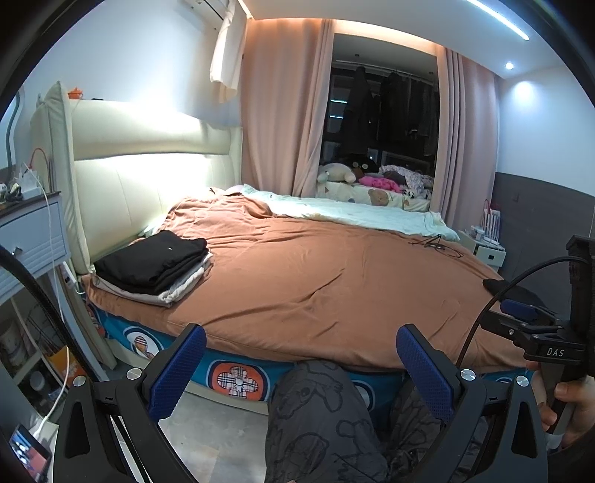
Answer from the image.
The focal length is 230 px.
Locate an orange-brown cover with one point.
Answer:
(x=334, y=275)
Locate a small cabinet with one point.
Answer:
(x=487, y=253)
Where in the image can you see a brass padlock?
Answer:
brass padlock not found
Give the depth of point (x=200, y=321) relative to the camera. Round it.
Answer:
0.45 metres
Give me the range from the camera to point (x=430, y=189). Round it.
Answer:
1.94 metres
